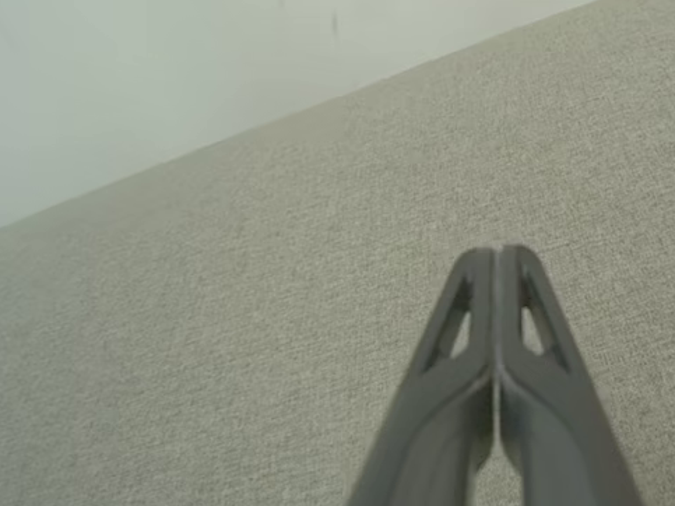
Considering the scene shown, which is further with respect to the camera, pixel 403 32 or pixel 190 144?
pixel 190 144

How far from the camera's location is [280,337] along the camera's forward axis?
0.283 meters

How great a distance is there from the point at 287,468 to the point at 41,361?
0.171 meters

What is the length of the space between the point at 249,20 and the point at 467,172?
0.407 meters

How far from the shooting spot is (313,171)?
38.9 cm

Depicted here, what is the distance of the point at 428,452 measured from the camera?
7.2 centimetres

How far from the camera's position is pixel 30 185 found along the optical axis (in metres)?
0.790

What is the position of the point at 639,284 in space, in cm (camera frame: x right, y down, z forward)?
(9.7, 1.0, 21.0)

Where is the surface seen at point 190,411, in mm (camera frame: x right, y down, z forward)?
(-52, 59, 277)

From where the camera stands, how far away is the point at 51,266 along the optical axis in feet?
1.457

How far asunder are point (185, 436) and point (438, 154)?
16.7 cm

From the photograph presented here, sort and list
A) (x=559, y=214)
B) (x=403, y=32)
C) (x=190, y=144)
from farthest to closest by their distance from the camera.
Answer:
(x=190, y=144) > (x=403, y=32) > (x=559, y=214)

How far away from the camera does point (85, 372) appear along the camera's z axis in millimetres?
331

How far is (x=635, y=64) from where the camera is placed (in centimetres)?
31.9

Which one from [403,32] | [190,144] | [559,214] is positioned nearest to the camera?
[559,214]

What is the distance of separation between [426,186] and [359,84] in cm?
37.9

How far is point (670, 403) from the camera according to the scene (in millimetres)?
177

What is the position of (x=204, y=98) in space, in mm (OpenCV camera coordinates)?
(-120, -147, 704)

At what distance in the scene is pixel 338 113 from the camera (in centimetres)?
45.6

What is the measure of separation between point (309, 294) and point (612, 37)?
0.223 metres

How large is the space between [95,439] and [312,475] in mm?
106
